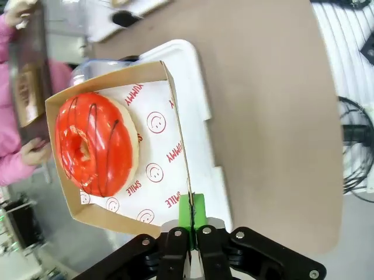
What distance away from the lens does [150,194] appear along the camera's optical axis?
180 millimetres

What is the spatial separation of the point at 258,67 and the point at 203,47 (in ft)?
0.400

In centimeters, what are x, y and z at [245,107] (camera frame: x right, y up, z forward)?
(11.5, 6.9, 40.1)

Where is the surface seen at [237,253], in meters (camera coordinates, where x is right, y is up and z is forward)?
(0.025, -0.055, 0.092)

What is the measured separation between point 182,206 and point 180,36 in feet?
1.321

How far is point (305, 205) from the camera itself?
382 mm

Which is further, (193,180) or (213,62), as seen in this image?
(193,180)

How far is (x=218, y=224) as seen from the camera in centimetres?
11.3

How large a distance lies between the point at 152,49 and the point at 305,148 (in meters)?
0.382

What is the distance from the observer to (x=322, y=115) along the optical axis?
1.102 ft

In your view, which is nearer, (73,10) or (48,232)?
(73,10)

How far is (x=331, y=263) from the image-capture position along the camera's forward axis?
804mm

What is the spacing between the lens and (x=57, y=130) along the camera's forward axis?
169mm

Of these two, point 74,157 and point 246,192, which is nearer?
point 74,157

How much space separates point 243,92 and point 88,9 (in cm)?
53.0

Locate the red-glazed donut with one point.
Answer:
(96,142)

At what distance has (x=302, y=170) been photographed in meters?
0.374

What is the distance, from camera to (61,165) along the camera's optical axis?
0.172m
